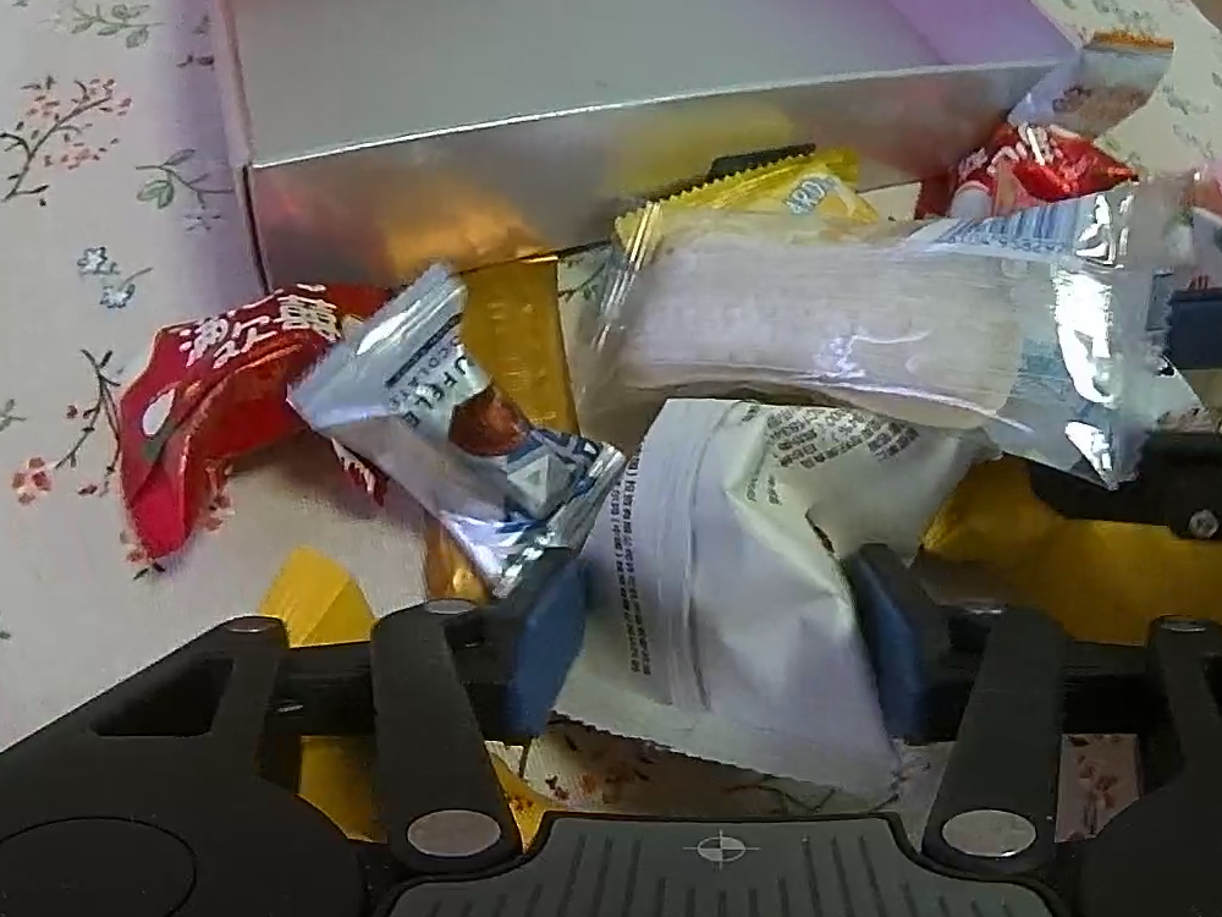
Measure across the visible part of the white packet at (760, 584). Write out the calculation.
Physical size ≈ 5.6 cm
Edges: (719, 762), (802, 408)
Apparent size = sqrt((802 - 719)^2 + (762 - 408)^2) = 364 px
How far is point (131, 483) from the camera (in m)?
0.151
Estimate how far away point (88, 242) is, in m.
0.192
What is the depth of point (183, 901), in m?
0.046
